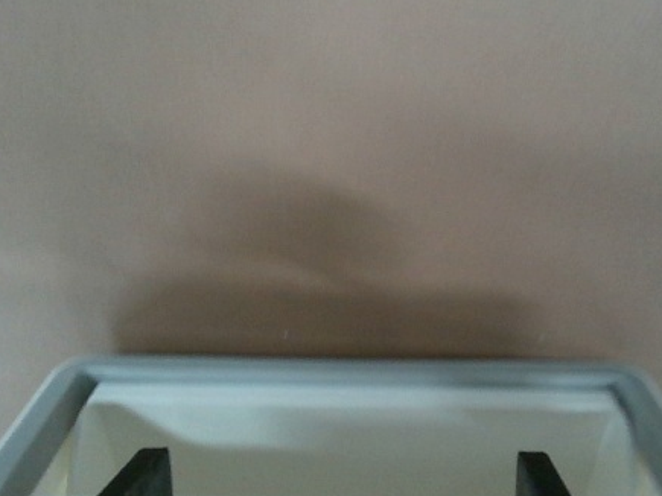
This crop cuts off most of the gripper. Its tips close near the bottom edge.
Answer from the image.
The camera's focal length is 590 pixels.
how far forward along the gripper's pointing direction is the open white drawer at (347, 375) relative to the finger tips Roughly 11.8 cm ahead of the tips.
